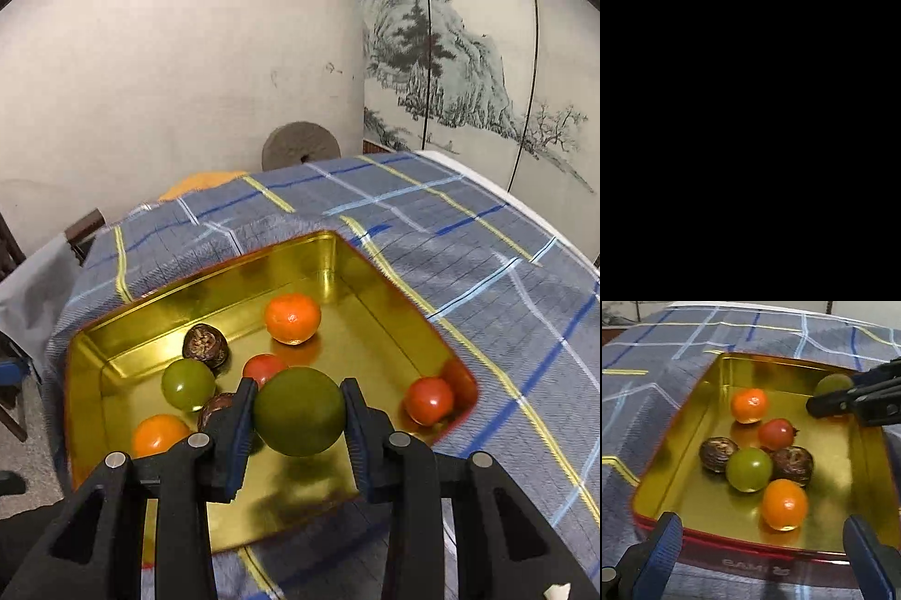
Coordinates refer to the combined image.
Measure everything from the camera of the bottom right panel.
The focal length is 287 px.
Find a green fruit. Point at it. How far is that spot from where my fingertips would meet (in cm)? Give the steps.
Where the fingertips would meet: at (760, 515), depth ≈ 13.1 cm
Green fruit: at (749, 470), depth ≈ 22.0 cm
Ahead = object depth - fingertip depth = 22.0 - 13.1 = 8.9 cm
Right of the fingertips ≈ -0.9 cm
Down from the fingertips ≈ -1.2 cm
Straight-line distance = sqrt(ahead^2 + right^2 + down^2) = sqrt(8.9^2 + (-0.9)^2 + (-1.2)^2) = 9.0 cm
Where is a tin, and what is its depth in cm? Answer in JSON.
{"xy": [872, 462], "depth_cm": 24.5}
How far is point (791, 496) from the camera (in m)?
0.199
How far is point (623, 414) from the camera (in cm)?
25.3
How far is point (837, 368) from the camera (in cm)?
31.7
